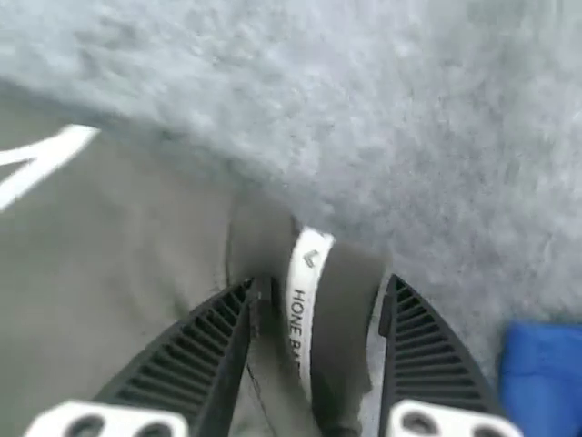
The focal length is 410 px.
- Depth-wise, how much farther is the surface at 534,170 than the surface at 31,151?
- about 2.9 centimetres
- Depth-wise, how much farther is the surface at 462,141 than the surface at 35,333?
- about 2.0 centimetres
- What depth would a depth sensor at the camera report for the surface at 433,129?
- about 15.1 centimetres
